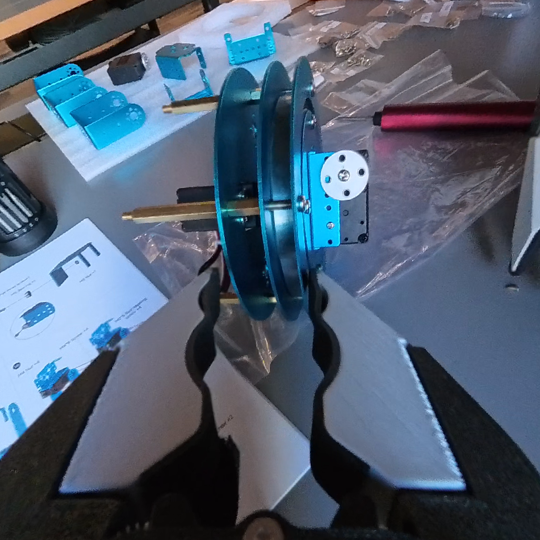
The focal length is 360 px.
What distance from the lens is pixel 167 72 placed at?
482 millimetres

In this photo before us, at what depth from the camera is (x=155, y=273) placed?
0.264 meters

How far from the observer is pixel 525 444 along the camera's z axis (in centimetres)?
14.6

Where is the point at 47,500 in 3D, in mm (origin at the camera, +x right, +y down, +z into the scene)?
(-37, 39, 56)

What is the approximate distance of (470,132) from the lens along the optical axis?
0.950 ft

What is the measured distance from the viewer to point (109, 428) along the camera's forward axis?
0.226 ft

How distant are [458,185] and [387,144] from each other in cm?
7.2

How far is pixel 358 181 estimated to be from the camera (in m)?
0.154

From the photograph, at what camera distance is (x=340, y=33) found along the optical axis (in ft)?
1.521

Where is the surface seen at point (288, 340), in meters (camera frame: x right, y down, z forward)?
(0.011, 0.042, 0.203)

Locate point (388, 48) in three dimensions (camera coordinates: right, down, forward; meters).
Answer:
(0.128, -0.233, 0.414)

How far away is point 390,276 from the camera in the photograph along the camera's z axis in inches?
8.56

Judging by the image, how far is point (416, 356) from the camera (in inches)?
3.50
